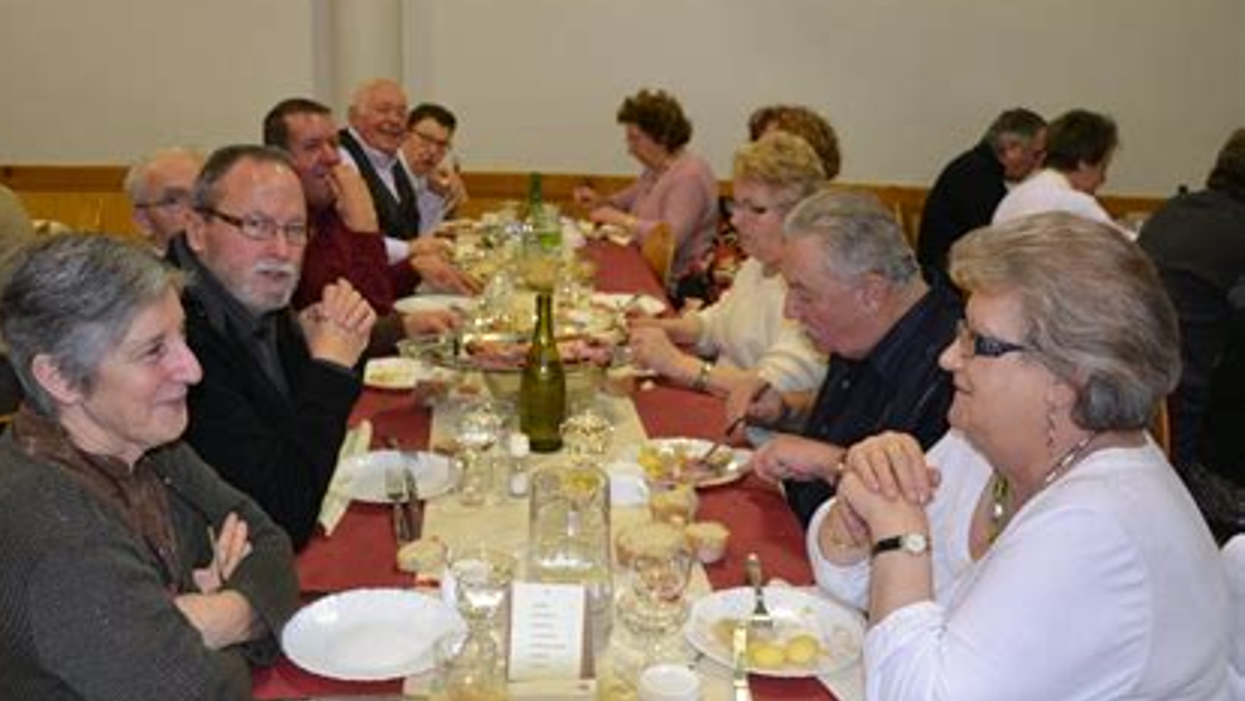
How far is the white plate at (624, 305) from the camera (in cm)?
434.0
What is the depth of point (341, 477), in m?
2.461
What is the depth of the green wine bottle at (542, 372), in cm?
276.8
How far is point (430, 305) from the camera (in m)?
4.312
